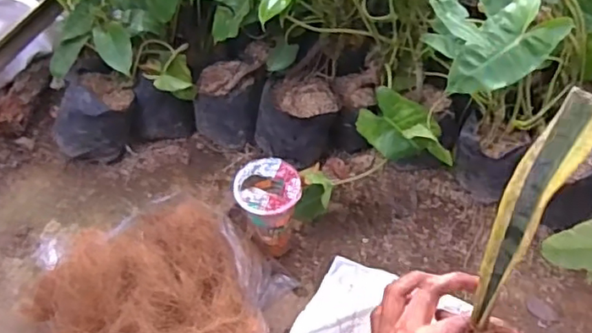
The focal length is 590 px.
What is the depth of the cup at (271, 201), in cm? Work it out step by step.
Edge pixels: (271, 157), (271, 256)
True span: about 14.6 cm
Span in pixels = 256 - 157 = 99 px
Depth = focal length * true span / span in pixels = 590 * 14.6 / 99 = 87.0 cm
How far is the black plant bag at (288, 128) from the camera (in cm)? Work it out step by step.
Edge pixels: (257, 114), (331, 143)
True span: about 13.3 cm
Span in pixels = sqrt((331 - 257)^2 + (143 - 114)^2) = 79 px
Depth = focal length * true span / span in pixels = 590 * 13.3 / 79 = 99.3 cm
